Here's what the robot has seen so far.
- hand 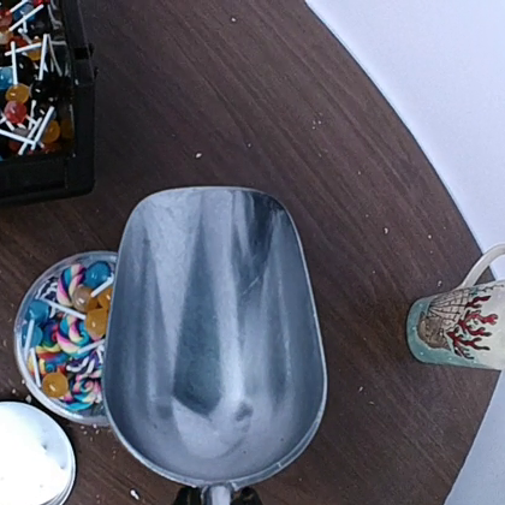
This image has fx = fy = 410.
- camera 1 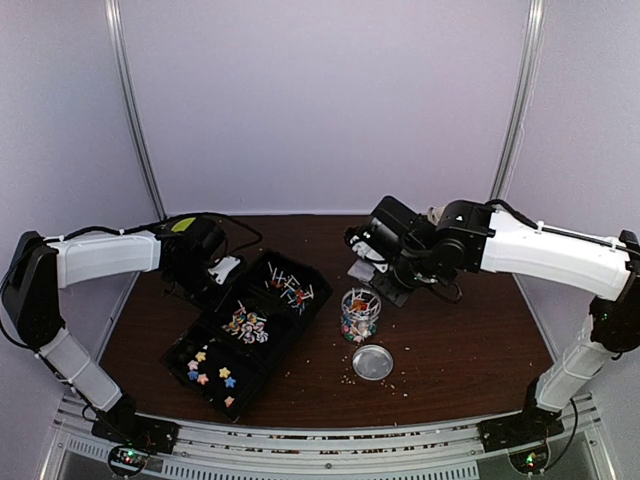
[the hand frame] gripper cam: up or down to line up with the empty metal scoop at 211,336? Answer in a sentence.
To be aimed dead at the empty metal scoop at 211,336, I should move in my camera view up.
